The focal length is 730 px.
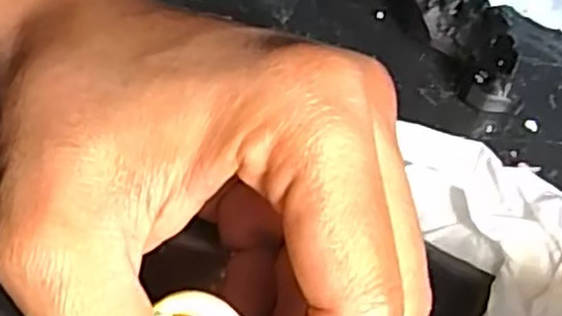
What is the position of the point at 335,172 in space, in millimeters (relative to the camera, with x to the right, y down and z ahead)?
(10, 3, 137)

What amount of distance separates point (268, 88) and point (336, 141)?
0.66 inches

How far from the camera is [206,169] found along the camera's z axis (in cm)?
14.7

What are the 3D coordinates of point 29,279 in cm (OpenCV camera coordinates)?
(-4.9, 2.3, 14.2)

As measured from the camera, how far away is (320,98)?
0.456 ft

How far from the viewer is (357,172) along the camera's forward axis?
0.139 m

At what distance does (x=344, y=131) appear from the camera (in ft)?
0.454

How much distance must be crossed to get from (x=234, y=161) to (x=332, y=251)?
2.6 centimetres

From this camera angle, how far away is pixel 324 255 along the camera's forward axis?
13.6cm

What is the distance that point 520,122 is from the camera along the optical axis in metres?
0.230

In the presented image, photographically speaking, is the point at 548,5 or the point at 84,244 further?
the point at 548,5

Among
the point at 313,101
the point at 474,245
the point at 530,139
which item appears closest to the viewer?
the point at 313,101

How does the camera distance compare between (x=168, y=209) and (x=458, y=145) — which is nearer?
(x=168, y=209)

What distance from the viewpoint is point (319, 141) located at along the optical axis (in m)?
0.137

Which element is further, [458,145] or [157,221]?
[458,145]

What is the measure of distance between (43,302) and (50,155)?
0.095 feet

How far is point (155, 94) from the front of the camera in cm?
14.7

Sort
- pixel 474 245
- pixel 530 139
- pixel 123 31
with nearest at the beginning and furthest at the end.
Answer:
pixel 123 31, pixel 474 245, pixel 530 139

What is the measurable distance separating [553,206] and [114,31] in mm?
122

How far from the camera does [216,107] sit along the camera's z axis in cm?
14.4

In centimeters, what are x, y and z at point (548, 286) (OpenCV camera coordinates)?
(7.2, 3.4, 19.3)

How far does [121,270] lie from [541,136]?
145 millimetres

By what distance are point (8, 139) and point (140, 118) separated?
3.0cm
